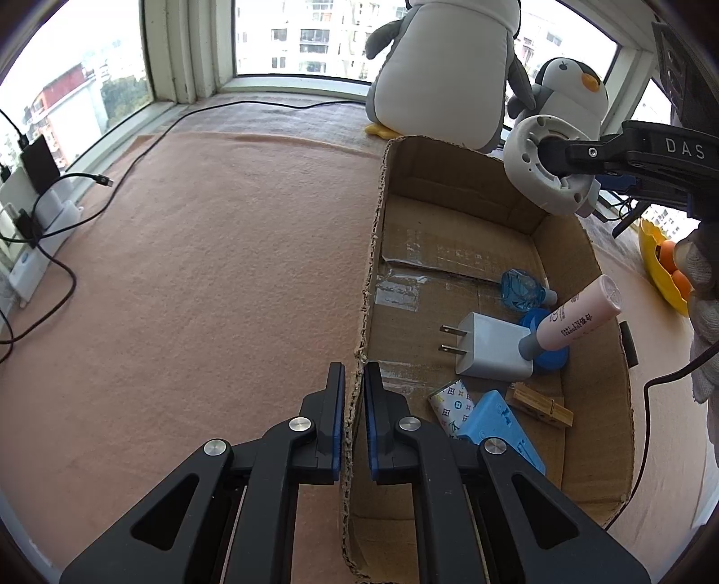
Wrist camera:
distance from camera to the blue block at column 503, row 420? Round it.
around 13 centimeters

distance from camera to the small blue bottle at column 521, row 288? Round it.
around 18 centimeters

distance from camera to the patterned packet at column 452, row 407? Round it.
around 13 centimeters

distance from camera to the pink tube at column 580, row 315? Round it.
around 10 centimeters

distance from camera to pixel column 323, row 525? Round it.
around 11 centimeters

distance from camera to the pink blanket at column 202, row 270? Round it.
around 18 centimeters

